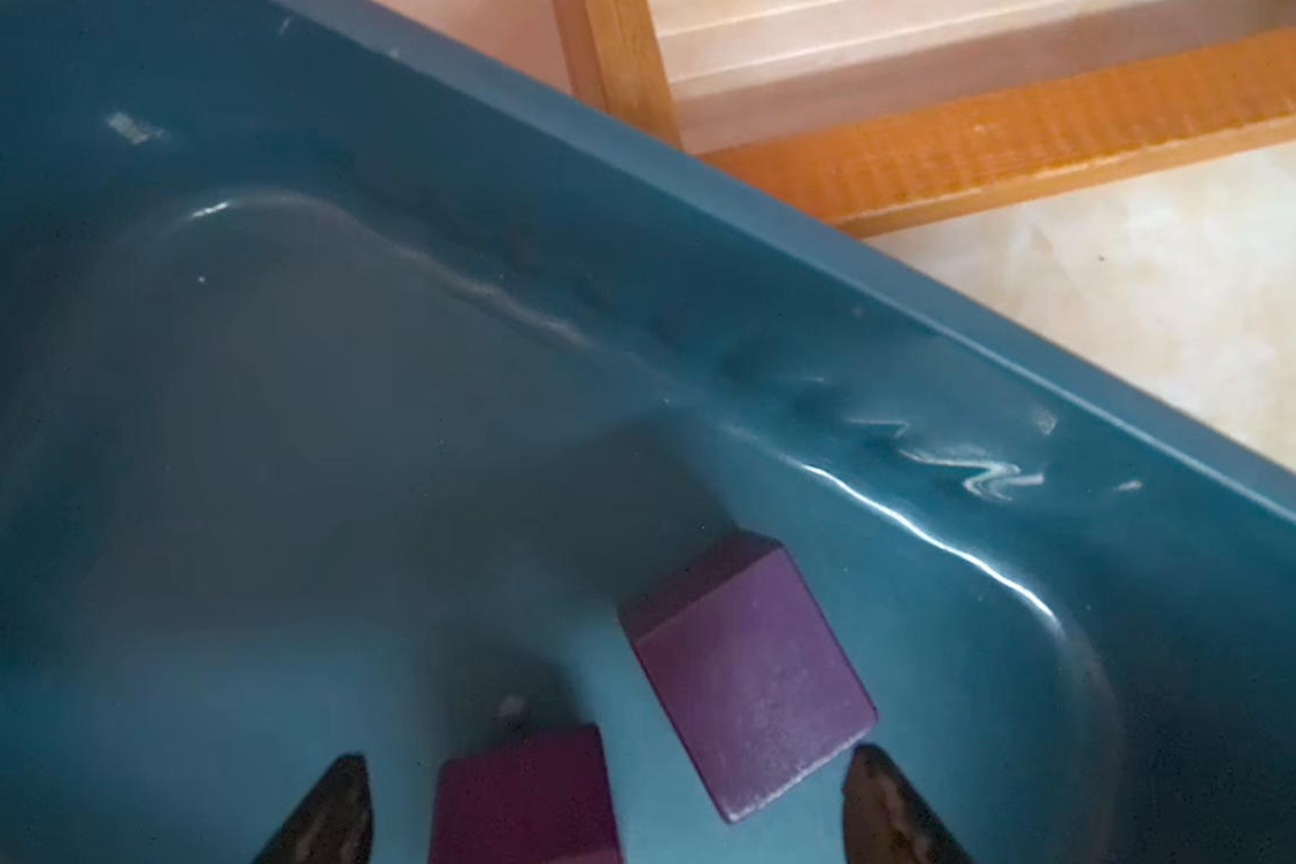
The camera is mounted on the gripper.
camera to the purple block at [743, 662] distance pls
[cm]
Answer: About 12.3 centimetres from the camera.
